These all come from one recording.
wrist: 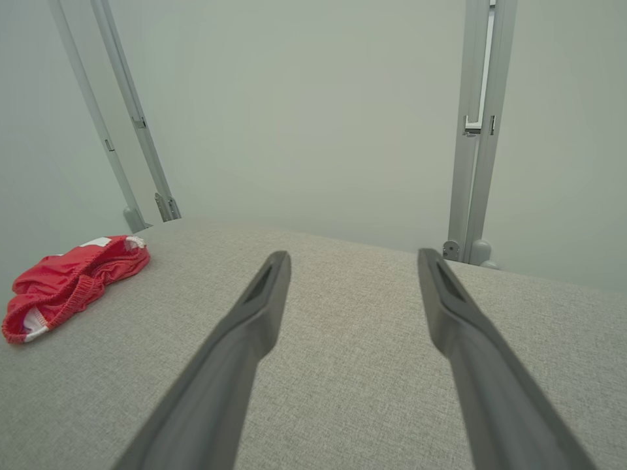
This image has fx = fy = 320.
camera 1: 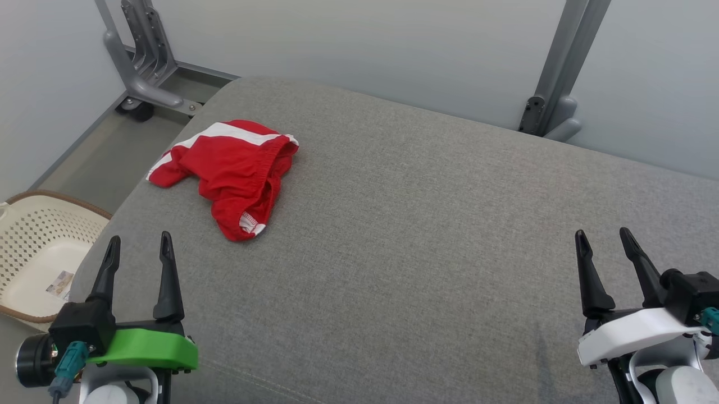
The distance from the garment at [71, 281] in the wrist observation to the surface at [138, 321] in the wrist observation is 4 inches.
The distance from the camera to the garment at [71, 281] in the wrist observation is 16 inches.
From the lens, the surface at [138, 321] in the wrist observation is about 15 inches away.
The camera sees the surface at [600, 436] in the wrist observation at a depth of 8 inches.
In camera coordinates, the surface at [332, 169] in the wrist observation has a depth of 31 inches.
